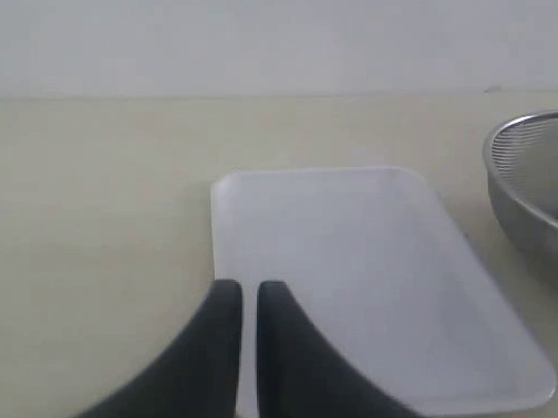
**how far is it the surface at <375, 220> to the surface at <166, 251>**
Close to 6.9 in.

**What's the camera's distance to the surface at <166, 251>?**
Roughly 16.6 in from the viewpoint.

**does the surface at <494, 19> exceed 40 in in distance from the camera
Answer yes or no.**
no

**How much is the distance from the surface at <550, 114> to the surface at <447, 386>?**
10.5 in or so.

